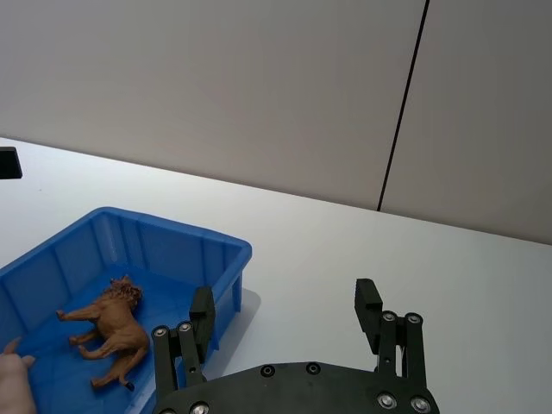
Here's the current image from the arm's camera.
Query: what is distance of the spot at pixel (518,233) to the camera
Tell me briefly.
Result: The range from the camera to the spot at pixel (518,233) is 47.1 centimeters.
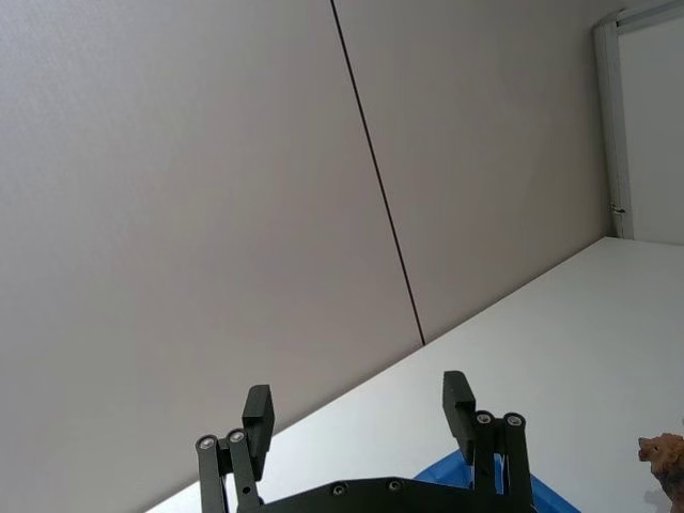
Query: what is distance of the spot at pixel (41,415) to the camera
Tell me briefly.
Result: The range from the camera to the spot at pixel (41,415) is 39.7 centimeters.
